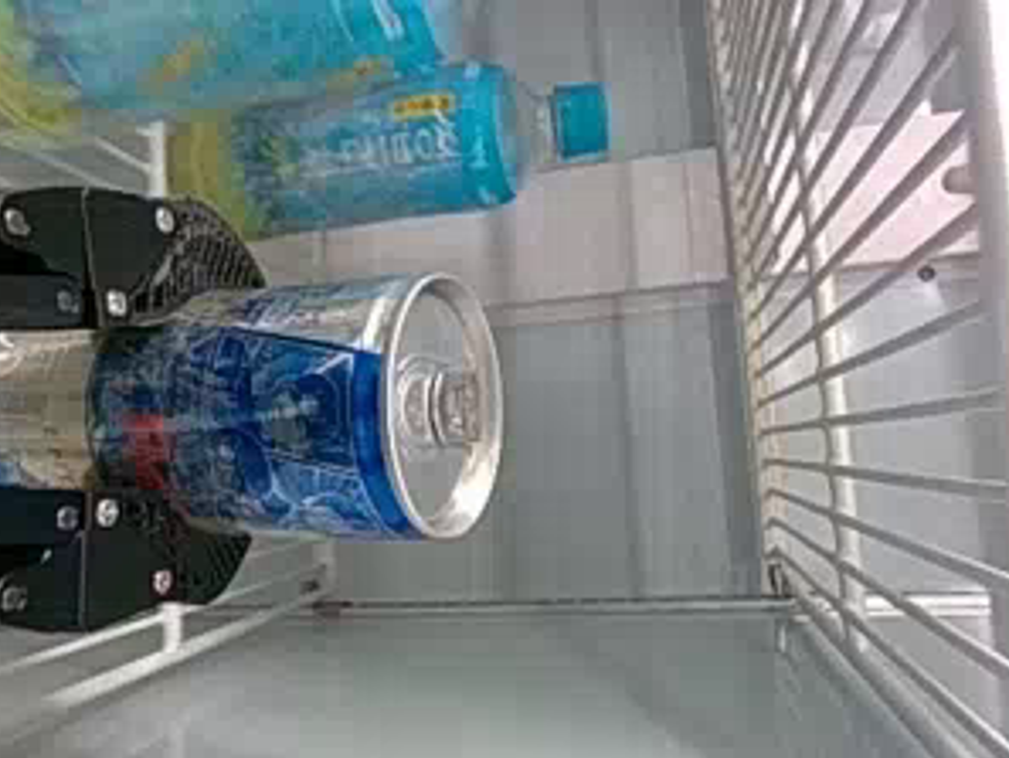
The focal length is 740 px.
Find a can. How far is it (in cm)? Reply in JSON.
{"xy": [293, 409], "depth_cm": 13.6}
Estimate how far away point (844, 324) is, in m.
0.438
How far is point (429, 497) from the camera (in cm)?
15.4
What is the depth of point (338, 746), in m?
0.241
